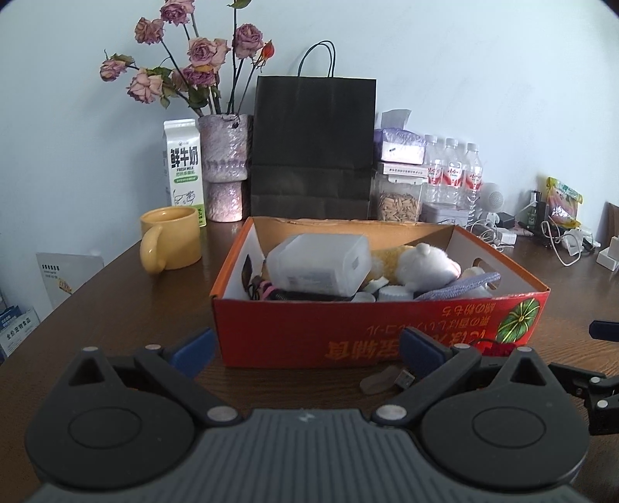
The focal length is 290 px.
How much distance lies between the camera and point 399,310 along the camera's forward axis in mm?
209

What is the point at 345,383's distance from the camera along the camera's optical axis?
0.22 meters

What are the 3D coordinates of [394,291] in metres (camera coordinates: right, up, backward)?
(0.089, -0.033, -0.287)

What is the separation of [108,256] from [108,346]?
0.71 meters

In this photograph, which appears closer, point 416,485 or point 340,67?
point 416,485

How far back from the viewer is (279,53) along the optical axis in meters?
0.56

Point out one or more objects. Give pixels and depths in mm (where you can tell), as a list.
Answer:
- clear plastic case (320, 263)
- white plush toy (421, 263): 268 mm
- yellow mug (170, 242): 380 mm
- red cardboard box (347, 333): 215 mm
- small translucent plug (386, 381): 218 mm

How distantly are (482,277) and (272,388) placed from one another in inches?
8.09

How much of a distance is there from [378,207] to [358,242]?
0.37 meters

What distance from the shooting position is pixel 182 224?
38.5 cm

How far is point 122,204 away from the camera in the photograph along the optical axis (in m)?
0.72

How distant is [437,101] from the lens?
60.2cm

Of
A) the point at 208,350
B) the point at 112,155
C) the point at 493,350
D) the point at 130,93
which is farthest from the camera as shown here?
the point at 112,155

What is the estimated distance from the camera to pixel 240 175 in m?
0.59

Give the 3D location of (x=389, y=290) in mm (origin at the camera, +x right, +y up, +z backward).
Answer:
(85, -33, -291)

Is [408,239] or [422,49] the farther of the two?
[422,49]

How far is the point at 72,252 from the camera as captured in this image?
782mm

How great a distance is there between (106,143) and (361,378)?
2.880 feet
